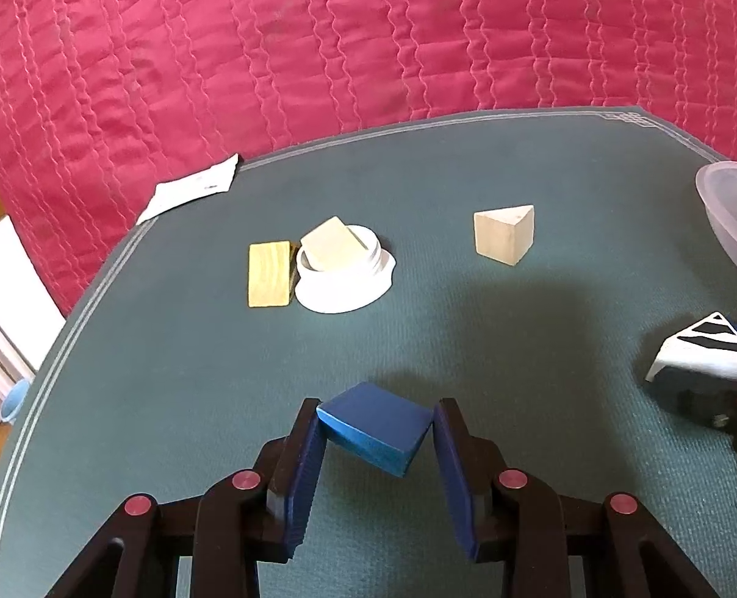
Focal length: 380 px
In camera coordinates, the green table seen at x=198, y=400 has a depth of 7 inches.
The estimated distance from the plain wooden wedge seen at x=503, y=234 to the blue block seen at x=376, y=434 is 6 inches.
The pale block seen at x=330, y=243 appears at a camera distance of 9 inches.
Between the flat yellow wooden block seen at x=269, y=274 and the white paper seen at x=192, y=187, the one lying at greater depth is the white paper.
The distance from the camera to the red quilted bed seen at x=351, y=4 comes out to 15 inches.
